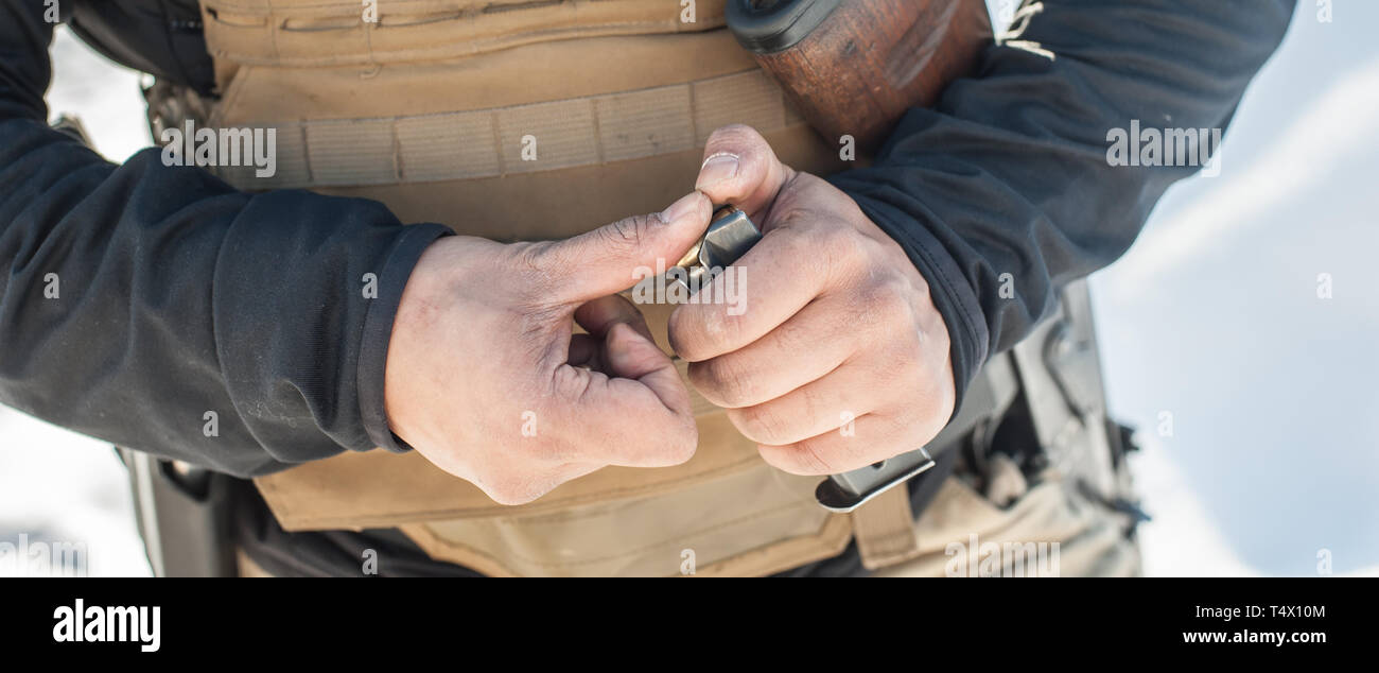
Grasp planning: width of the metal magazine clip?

around 30 mm

